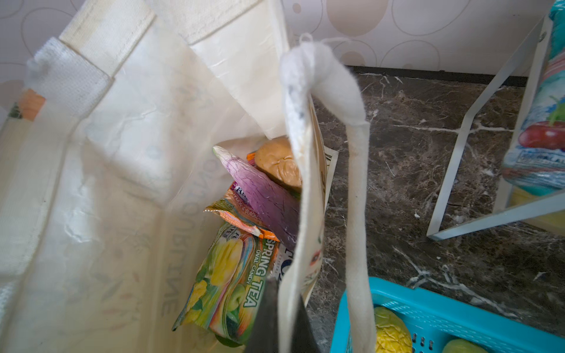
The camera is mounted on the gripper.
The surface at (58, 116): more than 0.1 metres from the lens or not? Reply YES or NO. YES
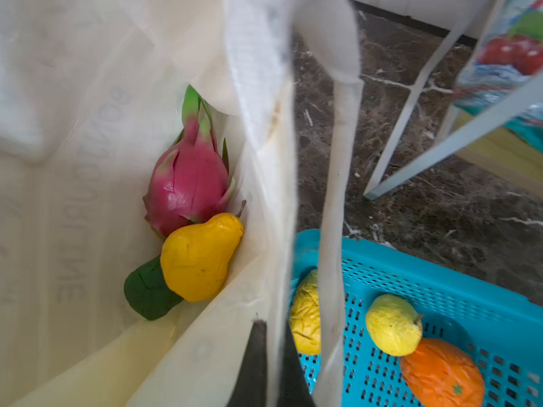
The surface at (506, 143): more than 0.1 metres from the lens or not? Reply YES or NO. YES
